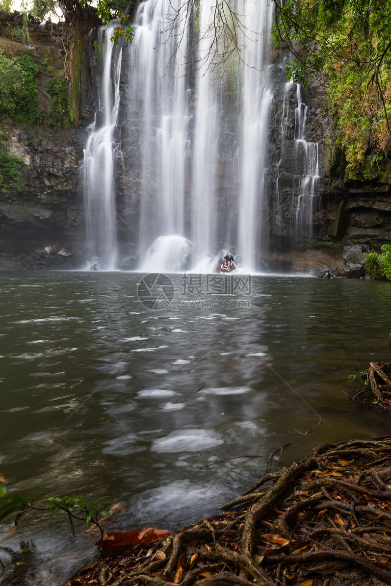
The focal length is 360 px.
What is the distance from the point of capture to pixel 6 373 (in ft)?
15.2

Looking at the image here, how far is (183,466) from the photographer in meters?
2.72

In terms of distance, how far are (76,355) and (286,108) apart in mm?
24963

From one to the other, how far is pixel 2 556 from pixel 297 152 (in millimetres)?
26450

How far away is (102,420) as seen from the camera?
3461 mm

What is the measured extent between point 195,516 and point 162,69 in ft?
108

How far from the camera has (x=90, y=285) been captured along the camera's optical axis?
1647 centimetres

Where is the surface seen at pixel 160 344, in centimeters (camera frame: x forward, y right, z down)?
(625, -61, 88)

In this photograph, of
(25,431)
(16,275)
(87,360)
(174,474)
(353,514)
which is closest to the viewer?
(353,514)

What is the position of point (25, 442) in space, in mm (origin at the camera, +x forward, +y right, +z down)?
(3023, -1410, 1240)

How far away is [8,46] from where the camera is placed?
1029 inches

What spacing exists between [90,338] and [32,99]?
91.2ft

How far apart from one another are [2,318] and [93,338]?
9.98 feet

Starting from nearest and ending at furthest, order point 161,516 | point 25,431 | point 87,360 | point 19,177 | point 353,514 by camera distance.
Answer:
point 353,514 → point 161,516 → point 25,431 → point 87,360 → point 19,177

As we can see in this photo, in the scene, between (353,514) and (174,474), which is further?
(174,474)

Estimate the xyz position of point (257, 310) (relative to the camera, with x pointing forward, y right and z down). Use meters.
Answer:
(9.78, 1.66, 0.46)

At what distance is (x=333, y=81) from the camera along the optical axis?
11.5 m

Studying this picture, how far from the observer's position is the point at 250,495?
2.16m

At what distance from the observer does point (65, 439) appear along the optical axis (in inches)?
121

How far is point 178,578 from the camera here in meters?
1.50

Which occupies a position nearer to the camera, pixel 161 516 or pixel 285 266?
pixel 161 516

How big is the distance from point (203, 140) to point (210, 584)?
30.0m

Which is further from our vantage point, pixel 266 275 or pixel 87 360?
pixel 266 275
